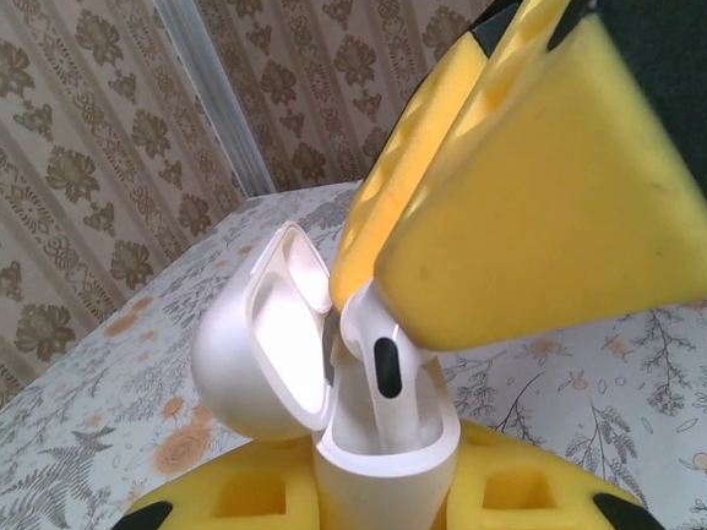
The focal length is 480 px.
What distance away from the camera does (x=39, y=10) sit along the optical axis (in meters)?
0.589

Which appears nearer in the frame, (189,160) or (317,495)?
(317,495)

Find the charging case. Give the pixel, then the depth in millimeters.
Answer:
(381, 465), 60 millimeters

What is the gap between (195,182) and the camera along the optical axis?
0.786 meters

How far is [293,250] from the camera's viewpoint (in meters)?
0.096

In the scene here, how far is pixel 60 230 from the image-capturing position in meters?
0.596

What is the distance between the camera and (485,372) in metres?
0.320

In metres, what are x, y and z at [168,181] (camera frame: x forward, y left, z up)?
(0.741, 0.282, 0.127)

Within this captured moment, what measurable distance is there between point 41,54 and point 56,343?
0.349 m

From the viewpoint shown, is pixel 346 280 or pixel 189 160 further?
pixel 189 160

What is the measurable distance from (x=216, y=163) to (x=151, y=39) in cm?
20.5

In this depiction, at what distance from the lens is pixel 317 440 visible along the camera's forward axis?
63mm

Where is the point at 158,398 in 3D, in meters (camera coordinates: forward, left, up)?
(0.418, 0.169, -0.116)

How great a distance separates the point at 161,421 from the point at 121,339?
18.1 cm

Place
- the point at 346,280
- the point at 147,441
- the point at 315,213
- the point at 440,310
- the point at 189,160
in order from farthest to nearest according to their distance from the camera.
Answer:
the point at 189,160, the point at 315,213, the point at 147,441, the point at 346,280, the point at 440,310

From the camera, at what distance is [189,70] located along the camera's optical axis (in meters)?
0.783

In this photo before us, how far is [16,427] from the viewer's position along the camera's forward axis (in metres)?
0.454

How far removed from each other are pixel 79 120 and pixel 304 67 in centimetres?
32.1

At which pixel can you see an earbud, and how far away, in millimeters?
(366, 337), 66 millimeters
